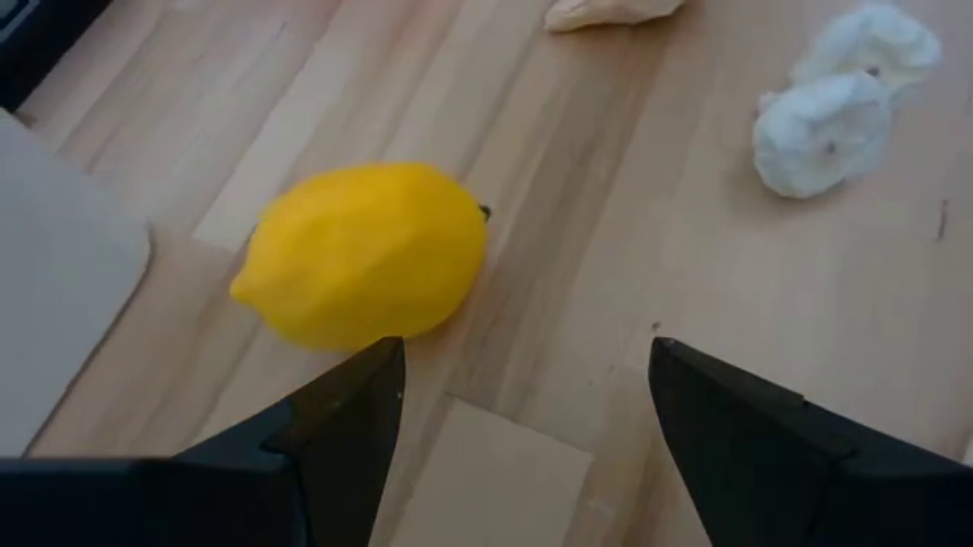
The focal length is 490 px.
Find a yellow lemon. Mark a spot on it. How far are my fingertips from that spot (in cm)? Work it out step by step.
Where the fingertips would meet: pixel (535, 364), depth ≈ 11.0 cm
Yellow lemon: pixel (359, 271), depth ≈ 12.4 cm
Forward = object depth − fingertip depth = 12.4 − 11.0 = 1.4 cm
Right of the fingertips ≈ -4.3 cm
Down from the fingertips ≈ -2.1 cm
Distance = √(forward² + right² + down²) = √(1.4² + (-4.3)² + (-2.1)²) = 5.0 cm
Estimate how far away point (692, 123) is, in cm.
17.2
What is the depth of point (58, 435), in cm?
16.4
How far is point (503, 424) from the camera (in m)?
0.142
